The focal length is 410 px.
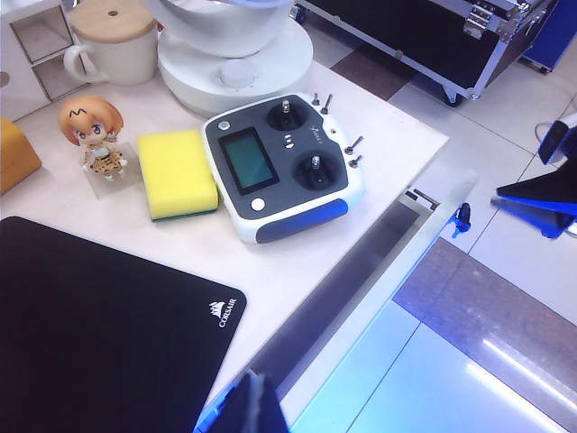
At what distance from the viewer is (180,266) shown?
1.365ft

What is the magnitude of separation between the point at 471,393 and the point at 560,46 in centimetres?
164.1

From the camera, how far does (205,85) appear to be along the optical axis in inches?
19.66

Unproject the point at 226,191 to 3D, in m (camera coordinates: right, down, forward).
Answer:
(-0.072, -0.027, 0.422)

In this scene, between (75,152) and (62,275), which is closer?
(62,275)

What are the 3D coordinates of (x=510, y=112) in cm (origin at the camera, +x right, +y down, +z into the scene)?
(94.3, -46.4, 181.1)

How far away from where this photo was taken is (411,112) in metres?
1.760

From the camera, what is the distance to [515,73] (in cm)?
197.8

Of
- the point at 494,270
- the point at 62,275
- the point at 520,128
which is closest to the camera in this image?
the point at 62,275

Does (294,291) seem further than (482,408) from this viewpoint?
No

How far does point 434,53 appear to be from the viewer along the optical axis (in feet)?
5.515

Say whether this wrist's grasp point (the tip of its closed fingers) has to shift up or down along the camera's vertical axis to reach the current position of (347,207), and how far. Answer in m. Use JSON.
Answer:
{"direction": "up", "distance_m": 0.048}

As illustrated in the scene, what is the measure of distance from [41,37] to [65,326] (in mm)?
334

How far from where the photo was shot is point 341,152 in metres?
0.441

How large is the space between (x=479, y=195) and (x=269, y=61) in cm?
122.4

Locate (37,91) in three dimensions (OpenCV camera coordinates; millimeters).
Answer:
(-319, -155, 506)

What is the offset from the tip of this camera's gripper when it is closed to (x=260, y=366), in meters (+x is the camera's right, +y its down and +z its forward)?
(-0.025, 0.102, 0.290)

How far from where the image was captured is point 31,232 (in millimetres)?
421

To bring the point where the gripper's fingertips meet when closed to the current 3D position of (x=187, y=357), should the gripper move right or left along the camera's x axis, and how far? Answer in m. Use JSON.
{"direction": "left", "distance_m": 0.087}

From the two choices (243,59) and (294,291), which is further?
(243,59)

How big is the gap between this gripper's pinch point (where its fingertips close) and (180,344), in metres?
0.301

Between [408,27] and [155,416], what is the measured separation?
1741mm

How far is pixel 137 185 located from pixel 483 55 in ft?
4.946

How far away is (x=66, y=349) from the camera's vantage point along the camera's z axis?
1.179 feet

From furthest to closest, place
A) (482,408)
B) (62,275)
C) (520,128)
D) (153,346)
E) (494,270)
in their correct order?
(520,128)
(494,270)
(482,408)
(62,275)
(153,346)

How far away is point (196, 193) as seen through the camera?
0.429 m

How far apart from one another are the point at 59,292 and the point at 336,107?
40.2 cm
